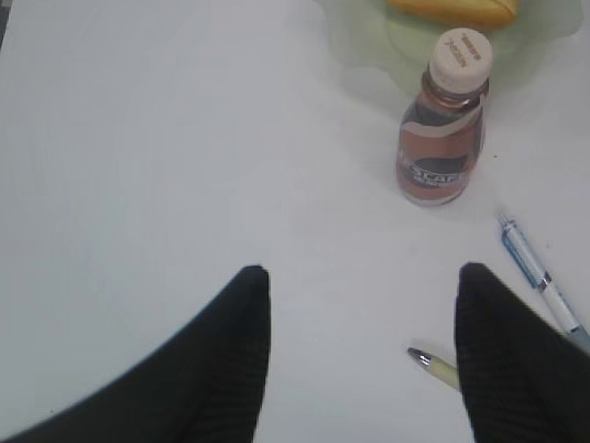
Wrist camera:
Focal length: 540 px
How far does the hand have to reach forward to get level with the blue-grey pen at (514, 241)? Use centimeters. 24.5
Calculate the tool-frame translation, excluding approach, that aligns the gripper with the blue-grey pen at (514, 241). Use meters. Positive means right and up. [+0.113, -0.123]
